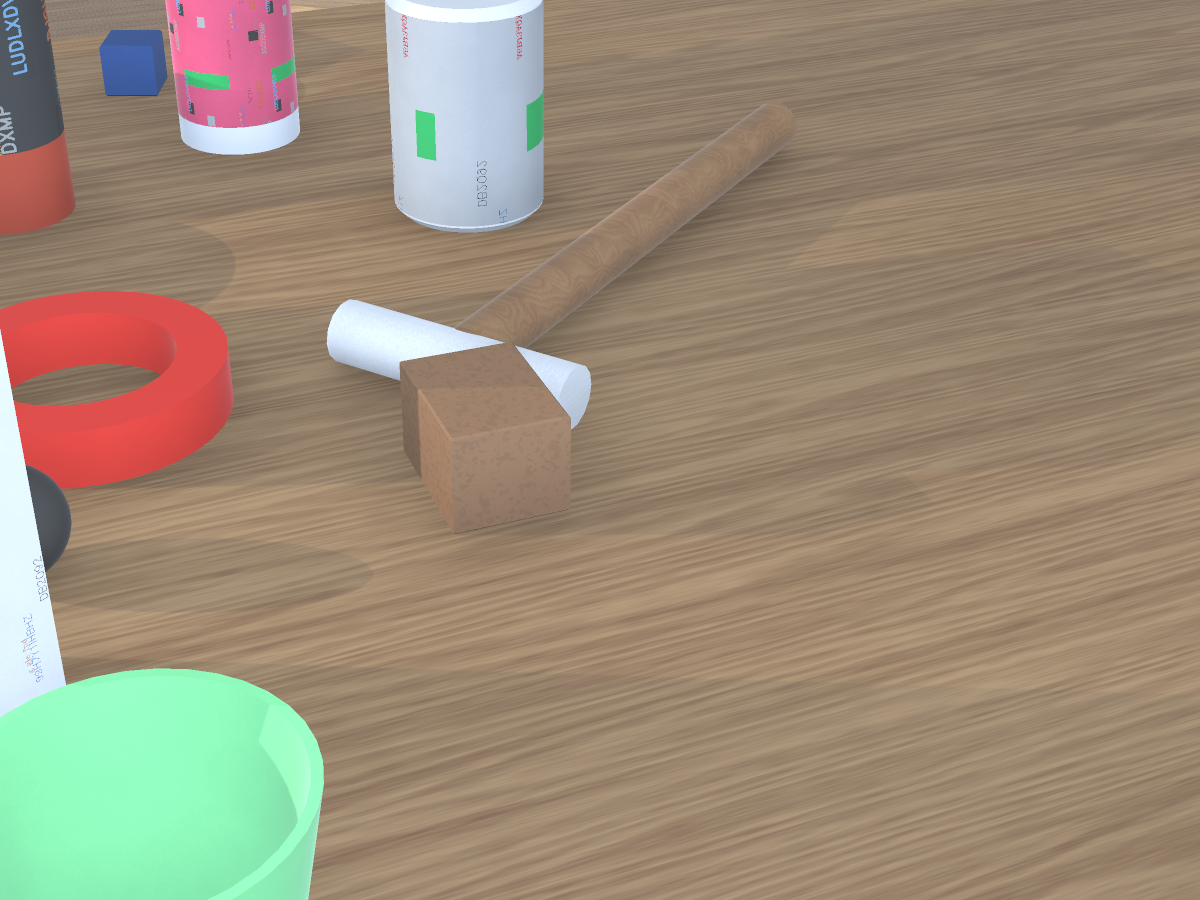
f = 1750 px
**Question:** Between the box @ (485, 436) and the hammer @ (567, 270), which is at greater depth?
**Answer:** The hammer lies farther out.

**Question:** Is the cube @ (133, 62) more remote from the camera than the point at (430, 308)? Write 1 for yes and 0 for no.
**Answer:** 1

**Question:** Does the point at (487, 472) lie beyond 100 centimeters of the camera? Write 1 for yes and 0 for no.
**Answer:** 0

